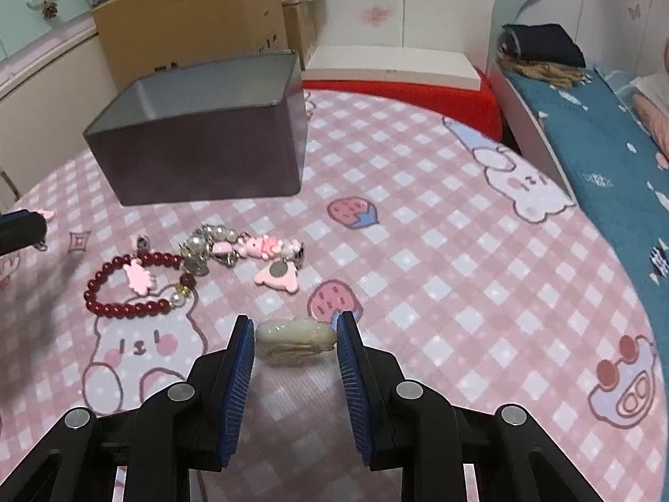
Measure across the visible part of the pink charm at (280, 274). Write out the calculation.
True size ~ 2.0 cm
Edges: (261, 270), (297, 279)
Apparent size = sqrt((297 - 261)**2 + (279 - 270)**2) = 37 px
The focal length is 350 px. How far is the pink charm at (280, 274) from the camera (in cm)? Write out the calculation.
Distance = focal length * true size / apparent size = 350 * 2.0 / 37 = 18.9 cm
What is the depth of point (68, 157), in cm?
77.6
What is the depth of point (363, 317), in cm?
16.5
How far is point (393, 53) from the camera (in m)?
1.202
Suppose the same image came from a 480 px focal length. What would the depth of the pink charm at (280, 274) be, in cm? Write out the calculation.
Distance = focal length * true size / apparent size = 480 * 2.0 / 37 = 25.9 cm
